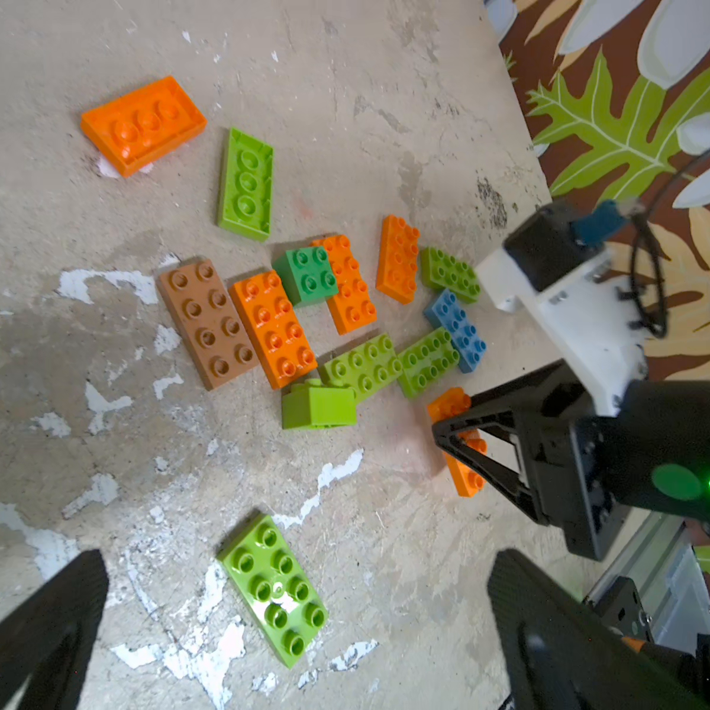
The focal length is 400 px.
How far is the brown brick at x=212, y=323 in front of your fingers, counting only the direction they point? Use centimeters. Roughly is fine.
14 centimeters
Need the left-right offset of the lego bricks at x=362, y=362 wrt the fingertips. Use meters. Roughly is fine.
right 0.04 meters
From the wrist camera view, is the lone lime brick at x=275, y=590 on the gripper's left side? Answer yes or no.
yes
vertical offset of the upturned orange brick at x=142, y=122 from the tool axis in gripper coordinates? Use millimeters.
up 93 millimeters
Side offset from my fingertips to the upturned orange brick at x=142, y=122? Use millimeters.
left 89 millimeters
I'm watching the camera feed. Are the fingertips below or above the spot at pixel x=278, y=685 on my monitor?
above
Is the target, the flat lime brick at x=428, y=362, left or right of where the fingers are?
right
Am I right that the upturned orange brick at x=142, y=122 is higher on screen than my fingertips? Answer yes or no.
yes
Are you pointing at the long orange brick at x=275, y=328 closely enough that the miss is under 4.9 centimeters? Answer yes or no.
yes
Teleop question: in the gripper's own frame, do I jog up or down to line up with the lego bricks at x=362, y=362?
down
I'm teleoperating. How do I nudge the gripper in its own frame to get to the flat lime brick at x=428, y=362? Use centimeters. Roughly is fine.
right 10 centimeters, down 6 centimeters and forward 21 centimeters
